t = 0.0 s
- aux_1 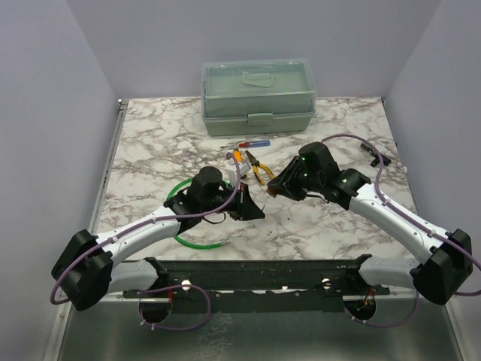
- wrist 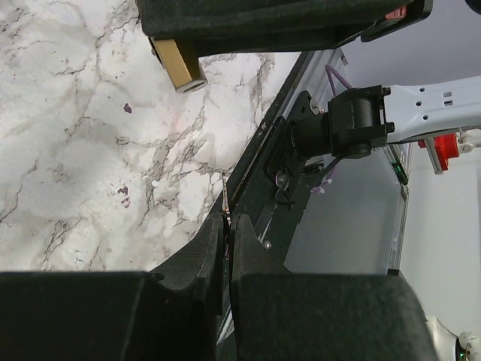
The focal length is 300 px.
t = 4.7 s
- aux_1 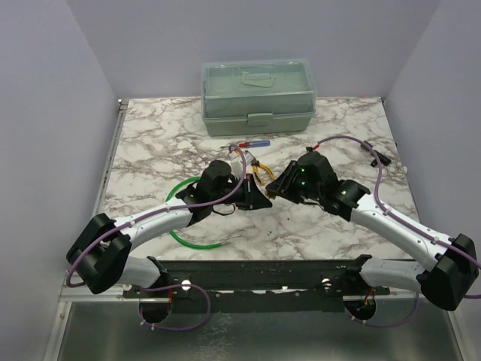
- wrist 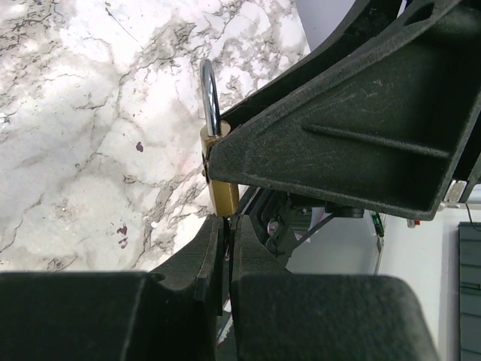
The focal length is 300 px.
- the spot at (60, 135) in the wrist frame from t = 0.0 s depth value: 0.24 m
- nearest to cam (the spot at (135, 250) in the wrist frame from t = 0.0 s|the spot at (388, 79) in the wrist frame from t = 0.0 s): The spot at (135, 250) in the wrist frame from t = 0.0 s
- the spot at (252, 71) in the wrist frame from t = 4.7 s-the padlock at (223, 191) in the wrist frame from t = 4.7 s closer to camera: The padlock at (223, 191) in the wrist frame from t = 4.7 s
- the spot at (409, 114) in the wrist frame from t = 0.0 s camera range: 0.35 m
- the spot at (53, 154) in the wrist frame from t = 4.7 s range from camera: 0.22 m
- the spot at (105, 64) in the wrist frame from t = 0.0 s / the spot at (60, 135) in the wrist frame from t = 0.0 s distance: 0.08 m
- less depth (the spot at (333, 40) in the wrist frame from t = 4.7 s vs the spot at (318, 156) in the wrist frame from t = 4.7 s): The spot at (318, 156) in the wrist frame from t = 4.7 s
